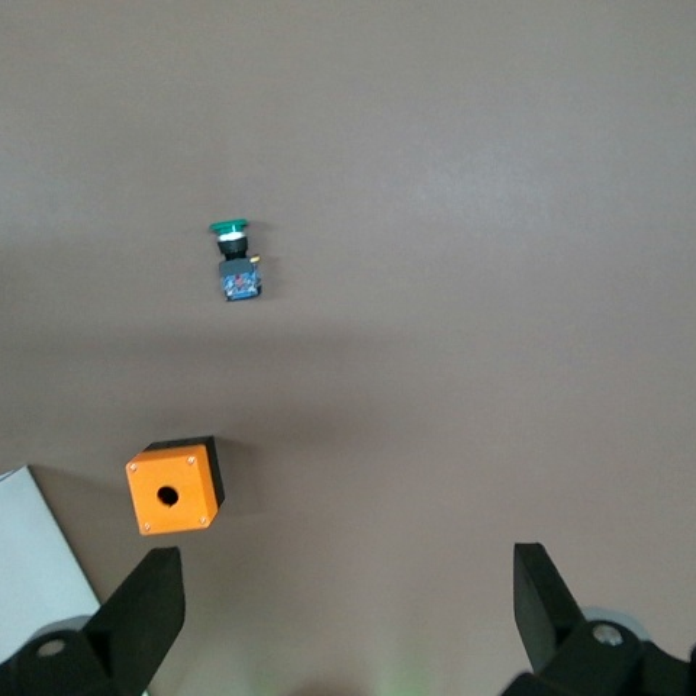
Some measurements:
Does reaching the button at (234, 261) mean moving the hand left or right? left
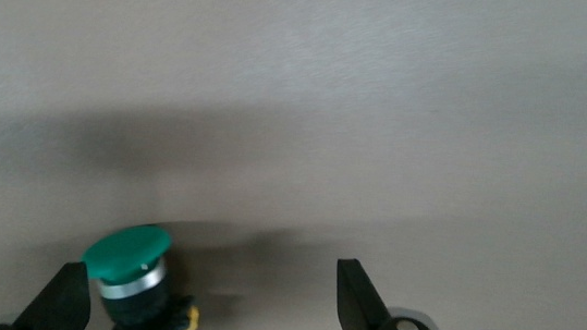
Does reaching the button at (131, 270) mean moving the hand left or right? left
